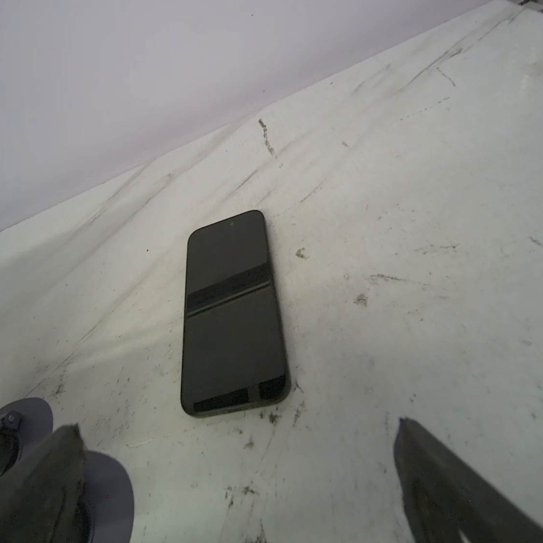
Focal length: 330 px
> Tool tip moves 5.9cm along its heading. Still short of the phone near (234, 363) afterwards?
yes
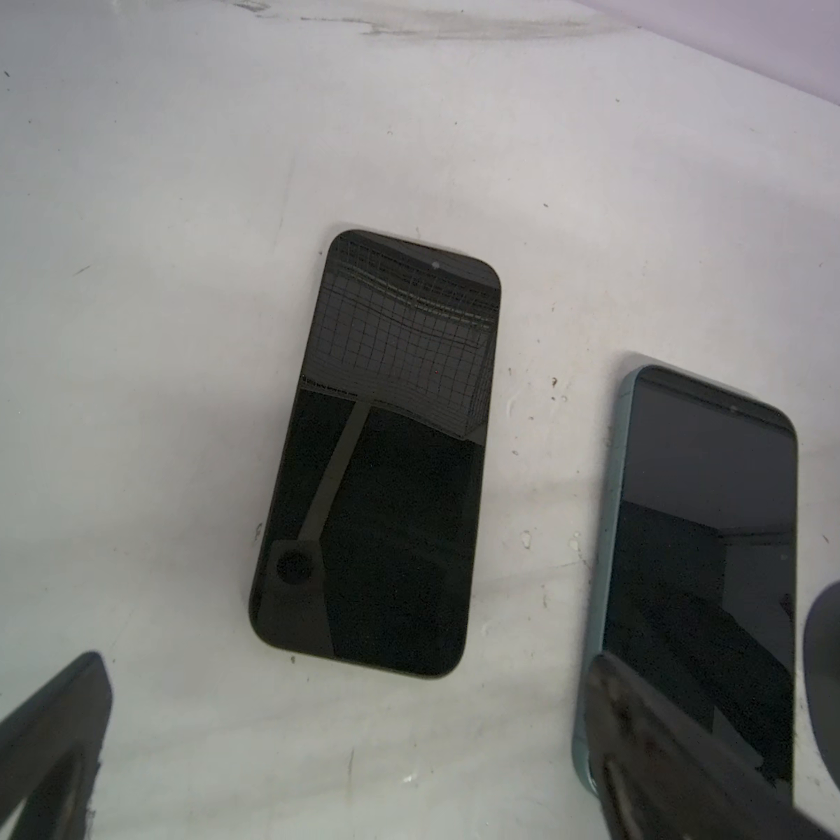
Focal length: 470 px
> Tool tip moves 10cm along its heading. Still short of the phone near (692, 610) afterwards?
no
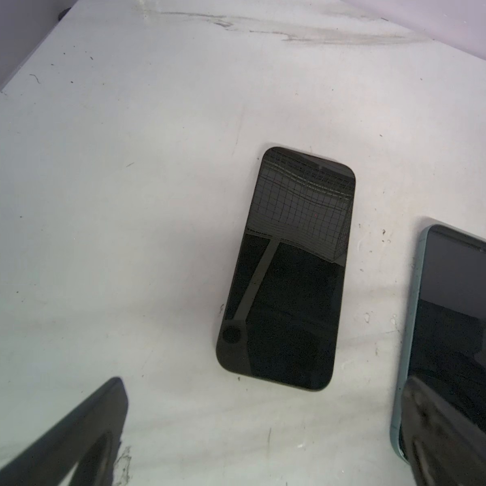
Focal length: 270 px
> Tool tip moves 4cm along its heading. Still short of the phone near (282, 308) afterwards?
yes
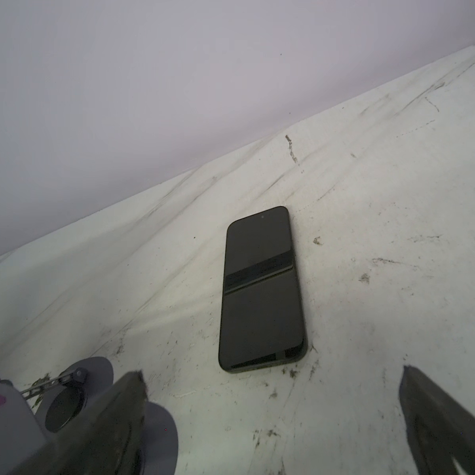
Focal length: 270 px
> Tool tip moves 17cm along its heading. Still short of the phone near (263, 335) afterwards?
no
